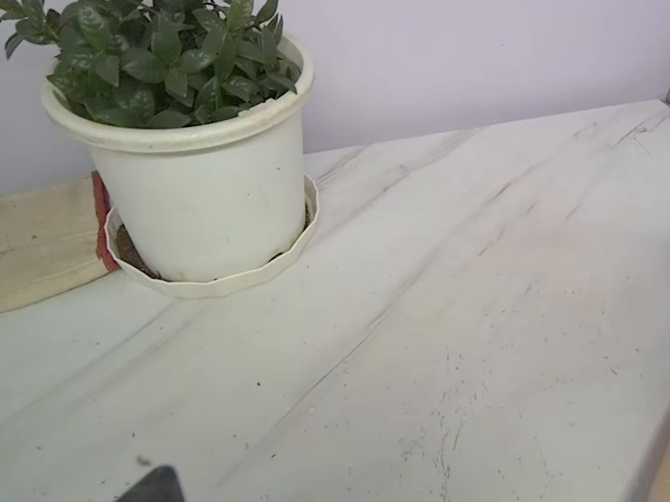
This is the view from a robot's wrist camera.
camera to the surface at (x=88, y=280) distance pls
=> 17.0 inches
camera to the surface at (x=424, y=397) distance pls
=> 13.4 inches
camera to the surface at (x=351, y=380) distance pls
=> 14.1 inches
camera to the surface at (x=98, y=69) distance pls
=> 12.1 inches
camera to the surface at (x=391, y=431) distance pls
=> 12.9 inches
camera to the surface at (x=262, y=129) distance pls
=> 12.9 inches
